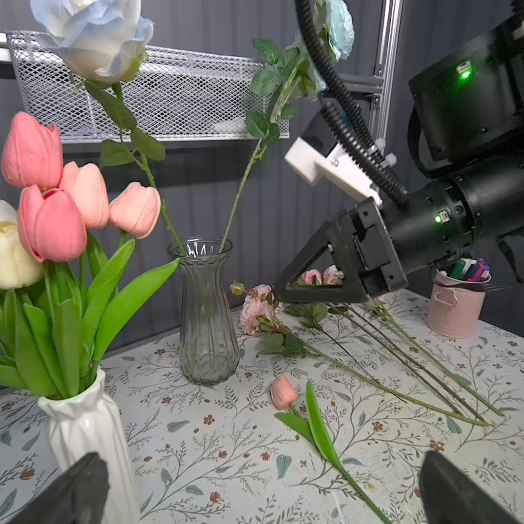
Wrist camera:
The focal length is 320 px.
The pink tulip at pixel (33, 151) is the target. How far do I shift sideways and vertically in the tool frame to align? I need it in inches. 5.8 in left, 2.6 in up
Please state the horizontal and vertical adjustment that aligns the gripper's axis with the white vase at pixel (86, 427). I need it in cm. 14.5 cm left, 13.3 cm down
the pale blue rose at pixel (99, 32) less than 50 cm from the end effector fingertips Yes
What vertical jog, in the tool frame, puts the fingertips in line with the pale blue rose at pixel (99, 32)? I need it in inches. 5.2 in up
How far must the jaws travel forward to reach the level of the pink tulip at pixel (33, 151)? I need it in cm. 16.0 cm
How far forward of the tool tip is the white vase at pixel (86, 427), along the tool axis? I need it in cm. 12.7 cm
